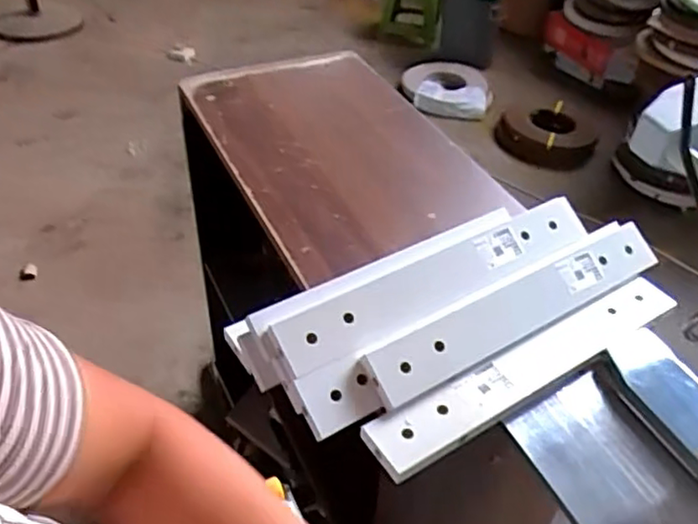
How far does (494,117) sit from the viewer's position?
8.580ft

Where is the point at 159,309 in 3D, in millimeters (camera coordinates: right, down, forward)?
(-597, 149, 2054)

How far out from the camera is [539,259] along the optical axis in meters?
0.757

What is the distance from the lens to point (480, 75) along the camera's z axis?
2732 millimetres

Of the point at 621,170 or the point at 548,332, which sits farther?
the point at 621,170

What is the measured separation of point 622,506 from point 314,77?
2.901 ft

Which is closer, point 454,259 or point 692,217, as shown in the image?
point 454,259

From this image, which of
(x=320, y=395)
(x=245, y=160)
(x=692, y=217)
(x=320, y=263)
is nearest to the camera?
(x=320, y=395)

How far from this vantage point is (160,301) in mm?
2069

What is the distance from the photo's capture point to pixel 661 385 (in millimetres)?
678

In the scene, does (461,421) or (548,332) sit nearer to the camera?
(461,421)

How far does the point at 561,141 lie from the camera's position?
8.062 ft

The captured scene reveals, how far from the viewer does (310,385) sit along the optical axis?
0.630 m

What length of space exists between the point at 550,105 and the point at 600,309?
1.983 meters

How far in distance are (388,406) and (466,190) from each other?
42.8cm

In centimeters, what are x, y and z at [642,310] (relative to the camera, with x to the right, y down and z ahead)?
(34.2, 5.6, 75.5)

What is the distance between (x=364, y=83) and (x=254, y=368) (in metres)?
0.686

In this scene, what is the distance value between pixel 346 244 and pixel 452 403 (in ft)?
0.945

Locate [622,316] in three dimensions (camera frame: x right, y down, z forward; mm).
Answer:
(316, 62, 748)

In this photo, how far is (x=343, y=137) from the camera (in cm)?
114.3

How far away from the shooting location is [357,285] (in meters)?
0.685

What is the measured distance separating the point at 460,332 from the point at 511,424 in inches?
4.17

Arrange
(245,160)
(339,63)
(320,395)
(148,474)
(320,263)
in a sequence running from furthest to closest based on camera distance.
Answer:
(339,63)
(245,160)
(320,263)
(320,395)
(148,474)
